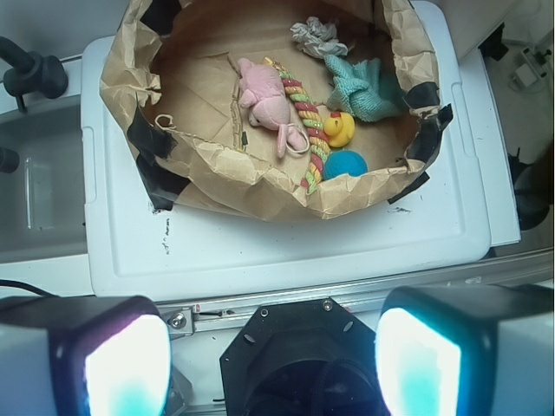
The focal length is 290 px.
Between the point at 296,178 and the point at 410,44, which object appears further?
the point at 296,178

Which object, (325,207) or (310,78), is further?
(310,78)

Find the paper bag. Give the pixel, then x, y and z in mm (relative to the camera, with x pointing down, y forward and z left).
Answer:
[217,178], at (-22, 181, 29)

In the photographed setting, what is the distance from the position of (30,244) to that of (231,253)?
23.7cm

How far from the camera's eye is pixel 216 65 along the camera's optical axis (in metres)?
0.30

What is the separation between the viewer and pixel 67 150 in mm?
317

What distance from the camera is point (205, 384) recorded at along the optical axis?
275 millimetres

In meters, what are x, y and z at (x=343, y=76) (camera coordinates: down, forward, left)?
(-0.129, 0.268, -0.077)

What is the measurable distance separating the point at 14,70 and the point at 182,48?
19.6 cm

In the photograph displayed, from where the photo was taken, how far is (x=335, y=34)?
278 mm

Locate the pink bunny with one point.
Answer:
[264, 95]

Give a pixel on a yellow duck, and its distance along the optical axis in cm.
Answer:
(339, 129), 27.3 cm

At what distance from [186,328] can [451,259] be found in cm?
27.4

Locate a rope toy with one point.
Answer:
(303, 108)

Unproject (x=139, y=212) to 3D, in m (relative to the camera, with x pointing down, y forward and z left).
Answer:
(0.001, 0.290, 0.127)

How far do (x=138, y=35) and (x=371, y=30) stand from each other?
8.30 inches

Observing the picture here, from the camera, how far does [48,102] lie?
1.050 ft

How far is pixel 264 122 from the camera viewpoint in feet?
0.91

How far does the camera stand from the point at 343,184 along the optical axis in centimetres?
18.2

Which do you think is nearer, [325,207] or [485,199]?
[325,207]

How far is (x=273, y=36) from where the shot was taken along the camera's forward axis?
30.0cm
